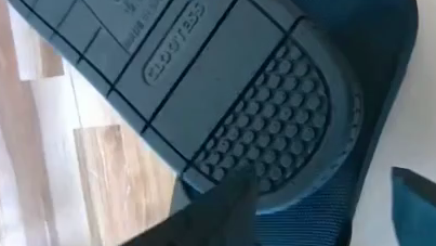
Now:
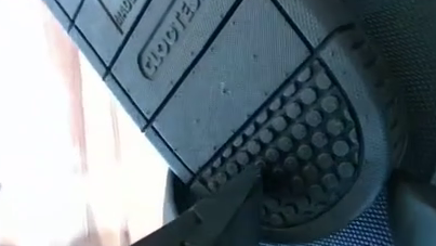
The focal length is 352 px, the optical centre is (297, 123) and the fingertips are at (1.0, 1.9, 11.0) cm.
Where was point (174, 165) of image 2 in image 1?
[170, 158]
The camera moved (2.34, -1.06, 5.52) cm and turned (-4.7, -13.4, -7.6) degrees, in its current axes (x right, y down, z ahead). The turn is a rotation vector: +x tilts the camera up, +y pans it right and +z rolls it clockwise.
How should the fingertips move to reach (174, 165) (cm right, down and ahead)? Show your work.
Match in image 1: (170, 158)
Lens distortion: small
Corrected for the turn = (170, 158) rotated by (4.7, 13.4, 7.6) degrees = (256, 117)
Shift in x = 256 - 174 = 82 px
Pixels from centre = 256 - 297 = -41 px
Depth = (focal length * move right - pixels from centre * move ahead) / shift = (352 * 2.34 - (-41) * 5.52) / 82 = (823.68 - (-226.32)) / 82 = 1050 / 82 = 12.8 cm
Right of the camera = (x - centre x) * depth / focal length = (174 - 297) * 12.8 / 352 = -4.5 cm
Down from the camera = (y - centre y) * depth / focal length = (165 - 123) * 12.8 / 352 = 1.5 cm
Offset = (right, down, depth) - fingertips = (-4.5, 1.5, 12.8) - (1.0, 1.9, 11.0) = (-5.5, -0.4, 1.8) cm
If I closed now, would that point be between the fingertips? no
